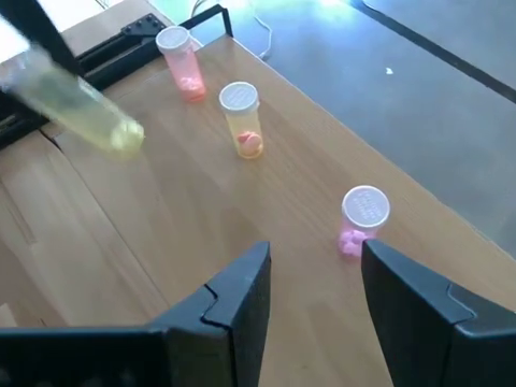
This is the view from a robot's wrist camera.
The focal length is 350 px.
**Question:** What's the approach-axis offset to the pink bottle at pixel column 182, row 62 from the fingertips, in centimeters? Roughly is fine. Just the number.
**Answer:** 21

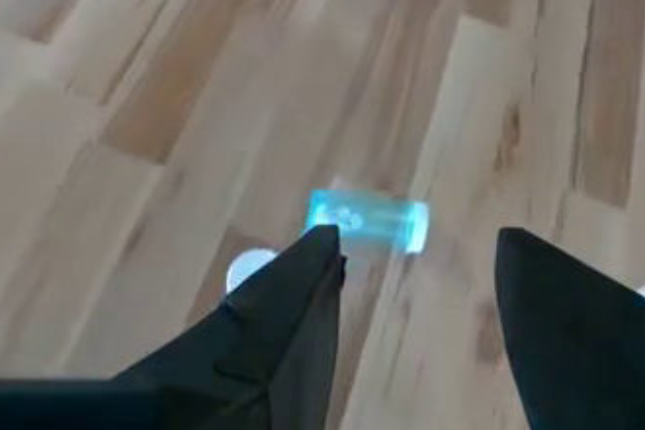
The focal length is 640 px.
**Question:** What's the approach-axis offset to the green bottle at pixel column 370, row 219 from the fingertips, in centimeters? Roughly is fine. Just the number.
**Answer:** 22

